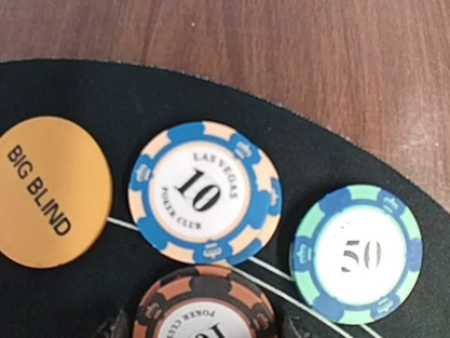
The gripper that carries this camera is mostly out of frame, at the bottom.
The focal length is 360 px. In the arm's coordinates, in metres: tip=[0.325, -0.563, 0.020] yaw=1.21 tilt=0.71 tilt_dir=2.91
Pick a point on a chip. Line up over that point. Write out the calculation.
Chip: pixel (356, 252)
Going straight down, the gripper lands at: (203, 335)
Offset right in the image ≈ 0.044 m
Offset up in the image ≈ 0.023 m
Image right, in the arm's axes = (cos(yaw), sin(yaw)) = (cos(1.21), sin(1.21)) = (0.353, 0.936)
Image up, in the arm's axes = (-sin(yaw), cos(yaw)) = (-0.936, 0.353)
Move = offset right · image right + offset up · image up = 0.044 · (0.353, 0.936) + 0.023 · (-0.936, 0.353) = (-0.006, 0.049) m
Target = tip + move = (0.325, -0.563) + (-0.006, 0.049) = (0.319, -0.514) m
Length of the move = √((-0.006)² + 0.049²) = 0.049 m
Already lined up (within 0.02 m)? 0.049 ≥ 0.02, so no
